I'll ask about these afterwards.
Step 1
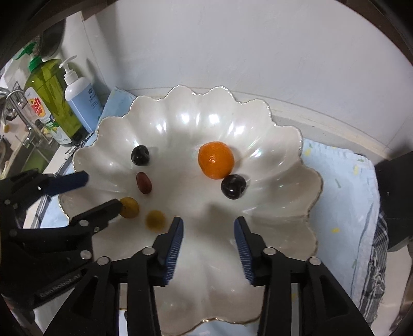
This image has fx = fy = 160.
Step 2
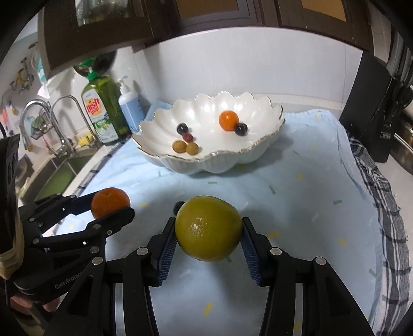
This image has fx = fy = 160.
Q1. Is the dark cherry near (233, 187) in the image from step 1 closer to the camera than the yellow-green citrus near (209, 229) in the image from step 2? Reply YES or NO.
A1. NO.

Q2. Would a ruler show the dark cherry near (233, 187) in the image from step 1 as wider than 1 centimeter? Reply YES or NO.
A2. YES.

